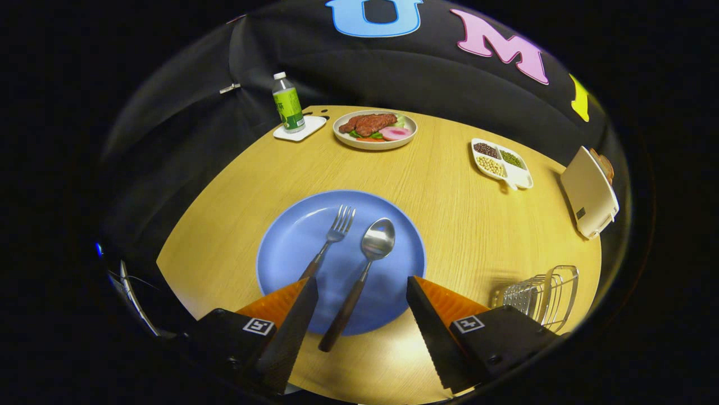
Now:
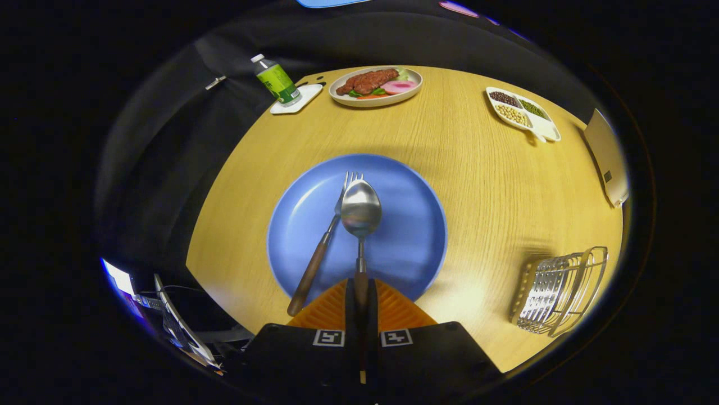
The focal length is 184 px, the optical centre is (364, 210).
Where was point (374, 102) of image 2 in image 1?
[372, 145]
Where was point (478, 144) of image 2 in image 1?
[456, 192]
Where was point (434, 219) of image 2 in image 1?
[415, 251]
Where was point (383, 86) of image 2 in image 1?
[381, 131]
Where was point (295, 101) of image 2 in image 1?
[298, 129]
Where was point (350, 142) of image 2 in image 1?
[346, 179]
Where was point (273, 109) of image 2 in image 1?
[276, 132]
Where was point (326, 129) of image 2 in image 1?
[324, 163]
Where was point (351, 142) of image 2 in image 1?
[347, 178]
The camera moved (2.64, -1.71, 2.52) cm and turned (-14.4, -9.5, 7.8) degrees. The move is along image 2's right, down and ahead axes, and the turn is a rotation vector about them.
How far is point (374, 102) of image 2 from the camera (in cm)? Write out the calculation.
Match in image 1: (372, 145)
Lens distortion: too large to triangulate
Estimated depth ~ 26.7 cm
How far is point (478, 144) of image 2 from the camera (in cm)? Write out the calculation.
Match in image 1: (456, 192)
Lens distortion: too large to triangulate
Estimated depth ~ 21.2 cm
